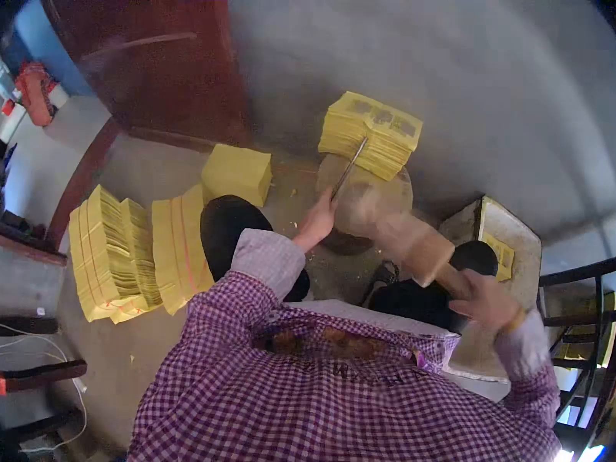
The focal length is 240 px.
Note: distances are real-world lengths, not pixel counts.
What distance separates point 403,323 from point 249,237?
0.329 m

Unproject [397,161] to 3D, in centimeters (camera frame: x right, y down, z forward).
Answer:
(21.5, -16.7, 52.6)

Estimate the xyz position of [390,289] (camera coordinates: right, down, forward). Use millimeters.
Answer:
(259, 185, 699)

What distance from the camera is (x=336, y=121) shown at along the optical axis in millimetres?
489

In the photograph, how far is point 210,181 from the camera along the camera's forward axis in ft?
2.451

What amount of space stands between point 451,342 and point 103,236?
3.306 feet

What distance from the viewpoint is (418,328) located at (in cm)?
40.1

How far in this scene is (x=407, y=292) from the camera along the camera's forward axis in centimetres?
67.9

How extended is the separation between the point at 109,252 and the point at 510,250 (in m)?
1.472

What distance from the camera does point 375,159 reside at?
1.823 ft

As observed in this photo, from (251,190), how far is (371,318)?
0.529 metres

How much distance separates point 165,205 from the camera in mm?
748

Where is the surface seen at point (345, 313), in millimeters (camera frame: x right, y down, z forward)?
(70, 153, 417)

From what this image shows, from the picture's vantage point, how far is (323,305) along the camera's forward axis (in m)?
0.427

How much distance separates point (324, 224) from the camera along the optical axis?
0.461 metres

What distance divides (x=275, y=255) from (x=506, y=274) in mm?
919

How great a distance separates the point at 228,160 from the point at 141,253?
0.496 meters

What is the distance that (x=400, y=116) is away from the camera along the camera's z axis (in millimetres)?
501
